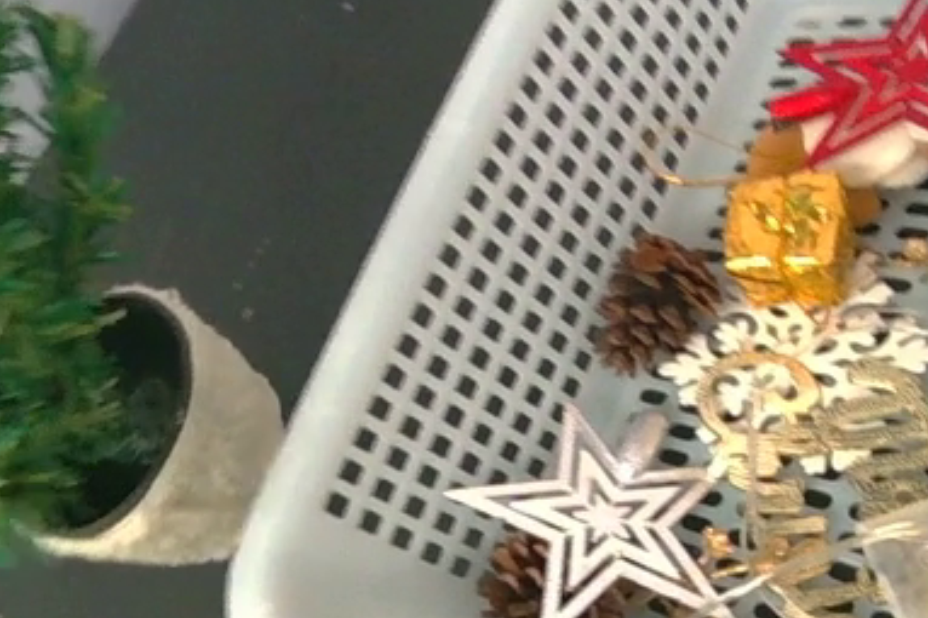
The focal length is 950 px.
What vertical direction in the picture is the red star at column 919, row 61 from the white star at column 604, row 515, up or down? Up
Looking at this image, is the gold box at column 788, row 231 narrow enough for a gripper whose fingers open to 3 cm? No
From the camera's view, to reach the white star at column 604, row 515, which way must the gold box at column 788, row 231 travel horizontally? Left
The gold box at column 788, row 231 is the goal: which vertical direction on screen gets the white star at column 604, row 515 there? Up
